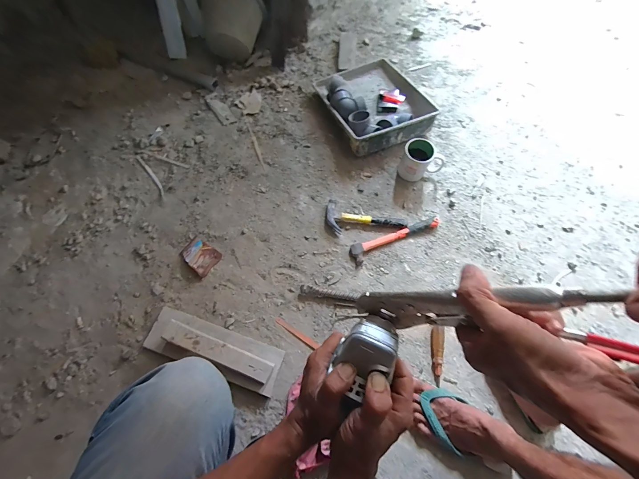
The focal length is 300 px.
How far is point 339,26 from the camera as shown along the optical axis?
1.190 m

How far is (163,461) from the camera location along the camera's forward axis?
31.3cm

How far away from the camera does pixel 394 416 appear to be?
0.308 metres

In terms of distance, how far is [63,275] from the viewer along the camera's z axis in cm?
77.2

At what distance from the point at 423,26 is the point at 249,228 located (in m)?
1.117

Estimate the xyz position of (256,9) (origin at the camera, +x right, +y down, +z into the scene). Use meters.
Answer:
(-0.218, -0.803, 1.041)

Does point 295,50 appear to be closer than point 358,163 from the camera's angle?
No

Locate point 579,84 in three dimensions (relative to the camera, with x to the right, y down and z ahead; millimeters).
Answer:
(896, -533, 1029)

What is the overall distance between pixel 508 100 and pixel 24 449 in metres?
1.608

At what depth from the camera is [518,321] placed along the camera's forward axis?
0.683 ft

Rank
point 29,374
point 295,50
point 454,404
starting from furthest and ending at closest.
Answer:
point 295,50 → point 29,374 → point 454,404

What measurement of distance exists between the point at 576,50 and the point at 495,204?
0.860 metres

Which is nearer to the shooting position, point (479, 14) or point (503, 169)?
point (503, 169)

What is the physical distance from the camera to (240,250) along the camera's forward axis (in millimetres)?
808

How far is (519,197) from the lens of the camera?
87.0cm

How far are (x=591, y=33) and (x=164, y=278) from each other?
1812mm

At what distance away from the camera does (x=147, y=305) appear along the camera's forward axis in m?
0.743

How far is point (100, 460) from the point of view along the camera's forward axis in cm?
32.1

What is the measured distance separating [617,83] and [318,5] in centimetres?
109.9

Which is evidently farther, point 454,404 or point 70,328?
point 70,328

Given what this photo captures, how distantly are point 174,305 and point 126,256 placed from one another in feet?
0.679

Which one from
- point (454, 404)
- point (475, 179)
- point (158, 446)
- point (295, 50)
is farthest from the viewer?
point (295, 50)

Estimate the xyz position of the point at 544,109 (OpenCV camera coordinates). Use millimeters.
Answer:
(748, -431, 991)
